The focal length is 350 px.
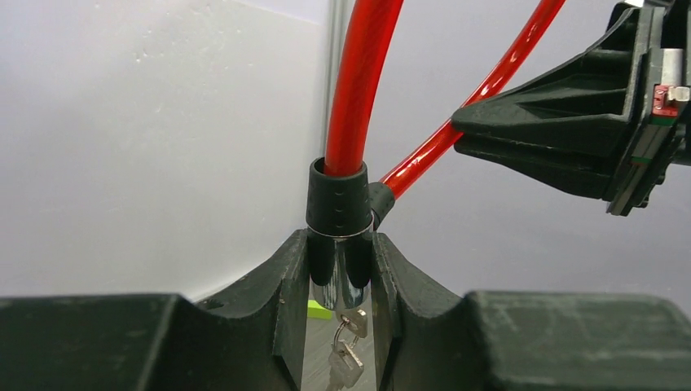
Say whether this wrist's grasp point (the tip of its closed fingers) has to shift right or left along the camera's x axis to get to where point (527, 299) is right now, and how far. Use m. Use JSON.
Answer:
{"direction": "right", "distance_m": 0.021}

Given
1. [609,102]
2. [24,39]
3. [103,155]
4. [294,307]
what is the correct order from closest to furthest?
[294,307]
[609,102]
[24,39]
[103,155]

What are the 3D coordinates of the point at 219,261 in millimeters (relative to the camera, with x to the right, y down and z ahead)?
(-275, 141, 767)

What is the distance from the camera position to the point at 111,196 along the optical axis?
1.868 ft

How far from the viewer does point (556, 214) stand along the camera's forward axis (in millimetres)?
639

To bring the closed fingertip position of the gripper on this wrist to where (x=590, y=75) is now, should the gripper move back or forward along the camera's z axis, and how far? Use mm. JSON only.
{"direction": "forward", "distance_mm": 36}

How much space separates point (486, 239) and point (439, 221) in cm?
10.7

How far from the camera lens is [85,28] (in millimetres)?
490

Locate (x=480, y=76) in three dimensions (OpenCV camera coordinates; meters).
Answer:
(0.261, -0.231, 0.678)

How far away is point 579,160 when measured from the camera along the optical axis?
0.575 feet

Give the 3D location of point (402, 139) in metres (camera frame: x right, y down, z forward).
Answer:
(0.130, -0.130, 0.809)

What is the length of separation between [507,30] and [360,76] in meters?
0.660

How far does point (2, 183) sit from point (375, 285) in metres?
0.586

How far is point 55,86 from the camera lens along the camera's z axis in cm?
48.2

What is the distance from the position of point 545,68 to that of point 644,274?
0.385m

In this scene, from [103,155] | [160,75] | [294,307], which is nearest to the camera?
[294,307]

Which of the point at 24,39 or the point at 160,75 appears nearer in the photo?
the point at 24,39

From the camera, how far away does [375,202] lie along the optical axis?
0.149 meters

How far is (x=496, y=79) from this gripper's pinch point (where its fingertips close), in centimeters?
12.2

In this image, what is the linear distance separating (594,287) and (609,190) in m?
0.573

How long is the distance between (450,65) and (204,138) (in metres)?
0.506

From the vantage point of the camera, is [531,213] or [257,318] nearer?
[257,318]

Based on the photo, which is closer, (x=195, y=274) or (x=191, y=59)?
(x=191, y=59)

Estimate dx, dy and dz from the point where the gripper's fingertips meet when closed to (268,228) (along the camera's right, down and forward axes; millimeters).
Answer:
(-185, 60, 711)

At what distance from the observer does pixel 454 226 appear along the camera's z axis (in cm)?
76.7

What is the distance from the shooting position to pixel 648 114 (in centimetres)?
14.1

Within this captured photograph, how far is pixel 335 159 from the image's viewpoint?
0.116 m
